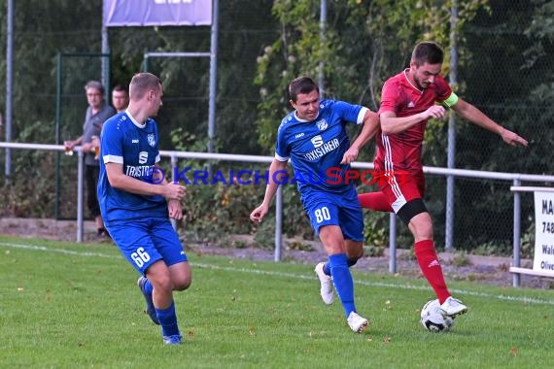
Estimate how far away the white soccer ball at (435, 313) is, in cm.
1893.7
